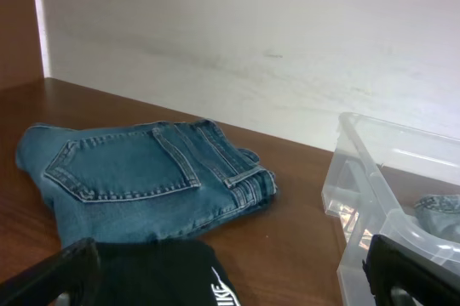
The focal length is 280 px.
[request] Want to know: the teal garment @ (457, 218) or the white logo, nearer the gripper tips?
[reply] The white logo.
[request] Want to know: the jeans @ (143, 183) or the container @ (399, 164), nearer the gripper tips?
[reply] The jeans.
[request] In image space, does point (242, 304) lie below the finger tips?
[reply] Yes.
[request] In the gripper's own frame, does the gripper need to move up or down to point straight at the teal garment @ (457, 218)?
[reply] Down.
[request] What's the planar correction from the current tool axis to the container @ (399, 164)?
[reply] 252 mm right and 130 mm down.
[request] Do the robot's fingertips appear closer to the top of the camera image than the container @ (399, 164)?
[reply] No.
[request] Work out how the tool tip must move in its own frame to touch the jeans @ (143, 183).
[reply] 104 mm left, 94 mm down and 193 mm forward.
